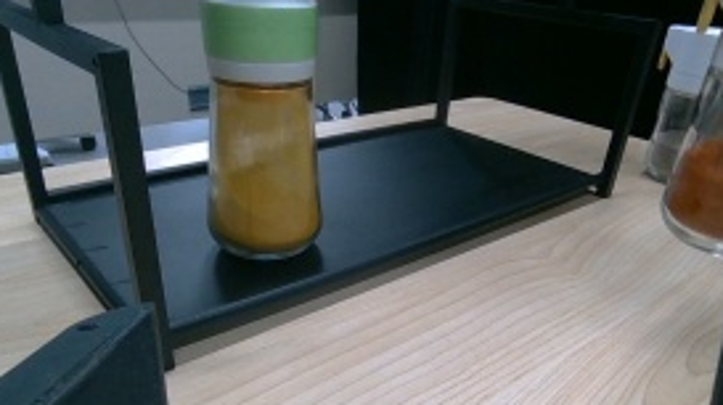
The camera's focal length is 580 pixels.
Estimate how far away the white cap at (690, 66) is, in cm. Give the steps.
Actual size ≈ 5.6 cm
Endpoints: (688, 94), (693, 28)
Size in pixels = √((693 − 688)² + (94 − 28)²) = 66 px
Distance from the camera = focal length × actual size / size in pixels = 580 × 5.6 / 66 = 49.2 cm
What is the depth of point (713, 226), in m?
0.30
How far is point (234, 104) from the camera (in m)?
0.33
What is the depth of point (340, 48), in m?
1.89
